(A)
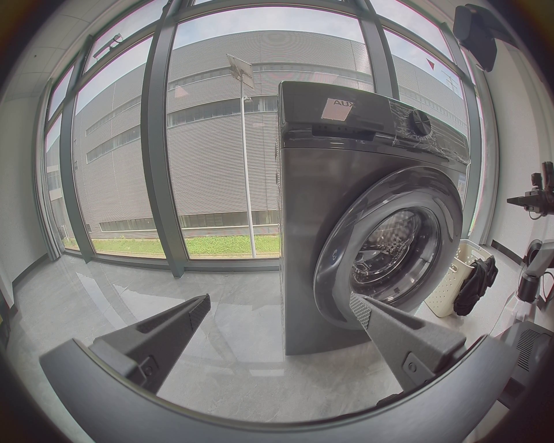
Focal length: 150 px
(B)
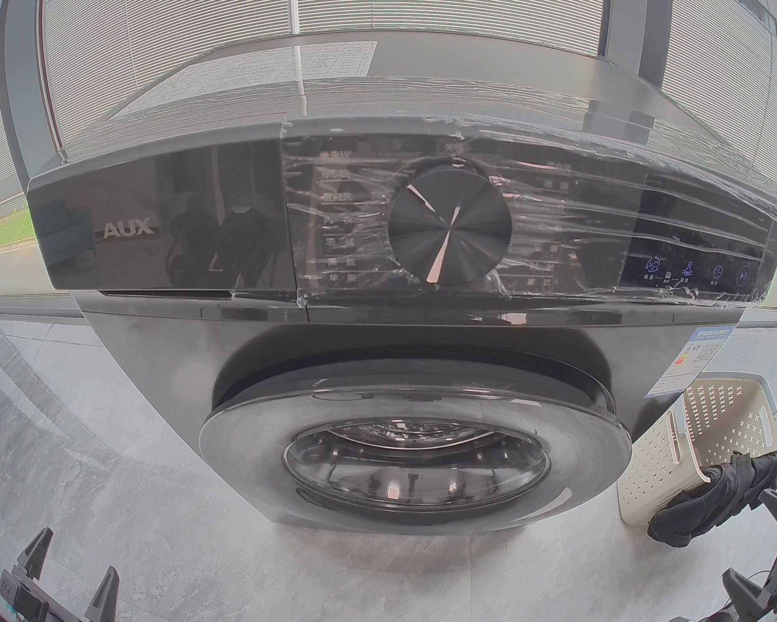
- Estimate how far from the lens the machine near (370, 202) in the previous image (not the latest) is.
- Somewhere near 0.232 m.
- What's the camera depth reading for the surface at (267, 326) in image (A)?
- Close to 0.624 m.
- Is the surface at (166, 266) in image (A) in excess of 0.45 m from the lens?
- yep
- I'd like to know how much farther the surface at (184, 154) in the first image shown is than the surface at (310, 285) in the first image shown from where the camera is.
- 0.493 m.
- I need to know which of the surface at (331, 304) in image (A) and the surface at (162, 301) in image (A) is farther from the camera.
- The surface at (162, 301) in image (A) is further.
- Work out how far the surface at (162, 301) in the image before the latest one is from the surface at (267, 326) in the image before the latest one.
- approx 0.661 m
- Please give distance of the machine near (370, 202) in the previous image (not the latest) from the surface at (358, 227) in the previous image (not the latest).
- It's about 0.051 m.
